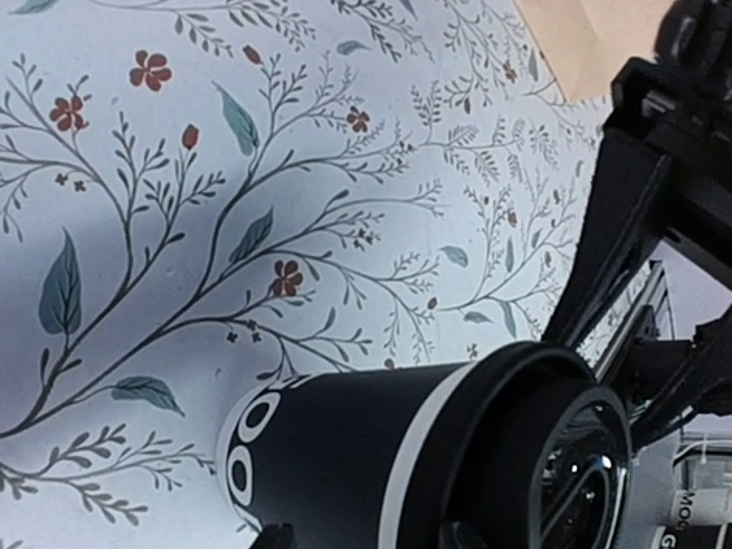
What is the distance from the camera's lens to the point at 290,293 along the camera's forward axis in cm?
20.9

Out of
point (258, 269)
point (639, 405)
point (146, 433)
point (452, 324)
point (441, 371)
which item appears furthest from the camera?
point (639, 405)

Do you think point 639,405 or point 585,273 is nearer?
point 585,273

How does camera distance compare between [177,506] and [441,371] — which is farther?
[177,506]

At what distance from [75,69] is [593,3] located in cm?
37.8

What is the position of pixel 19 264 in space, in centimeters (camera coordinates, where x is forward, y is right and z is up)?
(13.6, -10.4, 0.3)

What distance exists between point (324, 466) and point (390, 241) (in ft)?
0.472

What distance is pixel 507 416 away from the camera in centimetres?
10.8

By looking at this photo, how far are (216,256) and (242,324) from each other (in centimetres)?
2.7

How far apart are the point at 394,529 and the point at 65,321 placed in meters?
0.115

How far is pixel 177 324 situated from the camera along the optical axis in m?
0.173

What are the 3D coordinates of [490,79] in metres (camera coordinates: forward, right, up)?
(0.343, 0.086, 0.135)

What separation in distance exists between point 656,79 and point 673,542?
665 millimetres

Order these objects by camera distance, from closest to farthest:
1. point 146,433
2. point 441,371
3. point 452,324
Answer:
point 441,371 → point 146,433 → point 452,324

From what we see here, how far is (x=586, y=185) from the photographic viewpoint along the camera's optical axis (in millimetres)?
452

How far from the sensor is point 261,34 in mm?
207

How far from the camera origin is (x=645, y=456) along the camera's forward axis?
1.769 feet

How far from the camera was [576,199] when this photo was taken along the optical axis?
429 millimetres

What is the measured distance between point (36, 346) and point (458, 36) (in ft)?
0.983

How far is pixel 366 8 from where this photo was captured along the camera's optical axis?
0.845 feet

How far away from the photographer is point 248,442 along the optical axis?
15.9cm

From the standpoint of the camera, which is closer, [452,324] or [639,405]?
[452,324]

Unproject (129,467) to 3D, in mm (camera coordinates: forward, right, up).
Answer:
(154, -78, -63)
